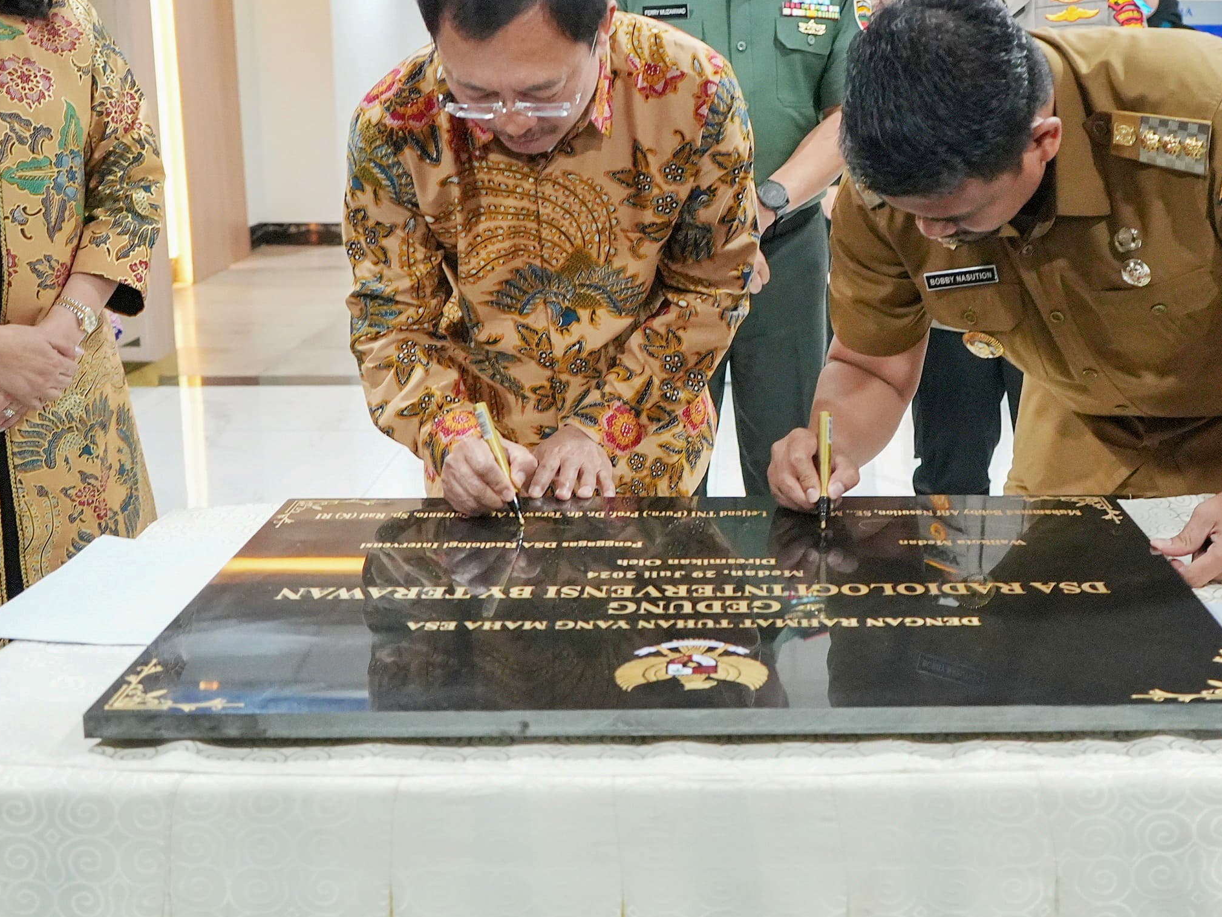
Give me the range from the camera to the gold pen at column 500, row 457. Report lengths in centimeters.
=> 206.1 centimeters
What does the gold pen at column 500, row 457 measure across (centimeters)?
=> 1.4 centimeters
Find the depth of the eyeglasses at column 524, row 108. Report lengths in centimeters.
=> 201.3 centimeters
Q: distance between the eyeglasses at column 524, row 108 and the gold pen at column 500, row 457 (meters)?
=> 0.340 meters
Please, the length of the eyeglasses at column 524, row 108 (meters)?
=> 0.136 meters
